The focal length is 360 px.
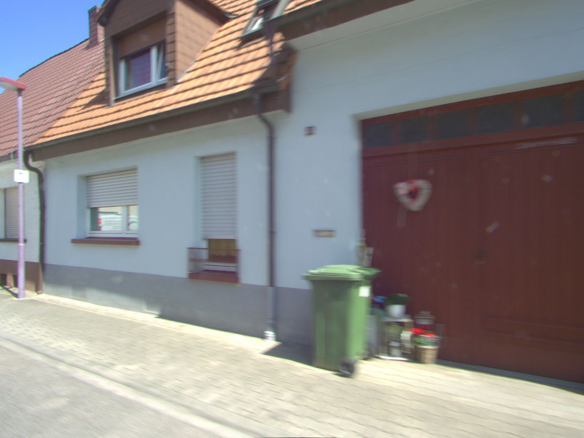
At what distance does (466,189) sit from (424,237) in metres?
0.67

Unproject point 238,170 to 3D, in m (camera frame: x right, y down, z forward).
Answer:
(-0.79, -0.69, 5.31)

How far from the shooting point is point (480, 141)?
3875 mm

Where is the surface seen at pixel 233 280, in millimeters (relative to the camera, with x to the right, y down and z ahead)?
(-849, 864, 5224)

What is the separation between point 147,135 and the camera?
6.04 m

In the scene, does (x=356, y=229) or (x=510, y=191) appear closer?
(x=510, y=191)

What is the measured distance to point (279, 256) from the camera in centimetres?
491

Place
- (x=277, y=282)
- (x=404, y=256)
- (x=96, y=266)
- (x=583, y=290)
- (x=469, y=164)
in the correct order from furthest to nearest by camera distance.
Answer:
(x=96, y=266)
(x=277, y=282)
(x=404, y=256)
(x=469, y=164)
(x=583, y=290)

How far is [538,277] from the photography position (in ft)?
11.7

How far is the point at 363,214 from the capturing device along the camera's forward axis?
4.57 m

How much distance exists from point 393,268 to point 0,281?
10479 mm

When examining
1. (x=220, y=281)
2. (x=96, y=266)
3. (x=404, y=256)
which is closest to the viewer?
(x=404, y=256)

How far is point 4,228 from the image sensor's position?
989 centimetres

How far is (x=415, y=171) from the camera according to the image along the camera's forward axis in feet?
13.8

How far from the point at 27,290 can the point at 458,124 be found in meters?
9.78

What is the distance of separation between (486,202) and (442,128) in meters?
0.91

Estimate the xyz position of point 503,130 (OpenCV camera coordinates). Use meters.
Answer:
(2.26, -0.91, 3.81)

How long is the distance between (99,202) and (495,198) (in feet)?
23.9

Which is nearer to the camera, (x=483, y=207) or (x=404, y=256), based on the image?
(x=483, y=207)

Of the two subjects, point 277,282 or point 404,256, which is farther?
point 277,282

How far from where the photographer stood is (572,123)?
3.43m

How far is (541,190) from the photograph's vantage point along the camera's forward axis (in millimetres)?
3547

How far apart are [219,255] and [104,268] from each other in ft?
9.52
